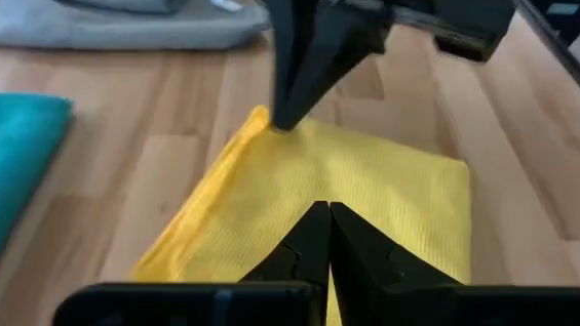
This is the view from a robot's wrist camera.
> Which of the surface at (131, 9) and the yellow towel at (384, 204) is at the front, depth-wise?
The yellow towel at (384, 204), by the look of it.
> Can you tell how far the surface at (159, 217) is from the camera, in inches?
Estimated at 7.6 in.
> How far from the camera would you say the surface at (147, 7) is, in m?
Its depth is about 0.295 m.
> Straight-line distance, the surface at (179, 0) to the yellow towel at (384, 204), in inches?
About 10.4 in.
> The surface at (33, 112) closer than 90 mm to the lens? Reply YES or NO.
NO
